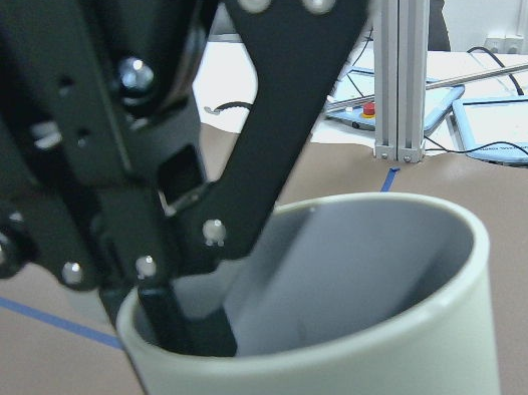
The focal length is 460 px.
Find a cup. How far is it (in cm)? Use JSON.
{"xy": [357, 300], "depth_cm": 15.7}
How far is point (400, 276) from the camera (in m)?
0.151
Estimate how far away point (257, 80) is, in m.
0.076
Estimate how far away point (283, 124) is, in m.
0.079
